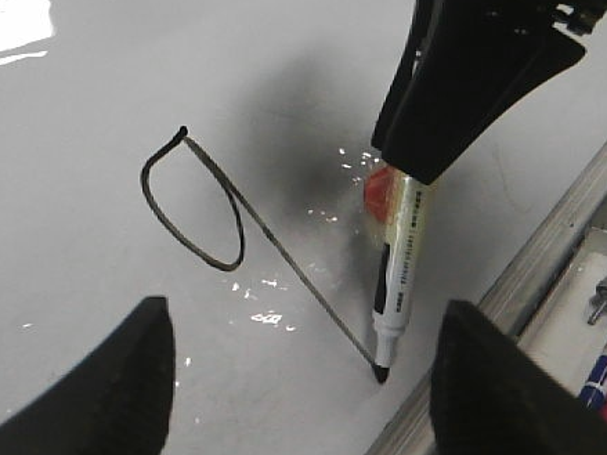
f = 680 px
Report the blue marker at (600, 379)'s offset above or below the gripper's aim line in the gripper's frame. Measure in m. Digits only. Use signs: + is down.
+0.242

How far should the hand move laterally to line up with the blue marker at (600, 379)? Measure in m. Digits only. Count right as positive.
+0.209

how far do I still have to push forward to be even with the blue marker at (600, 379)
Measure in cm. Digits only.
29.1

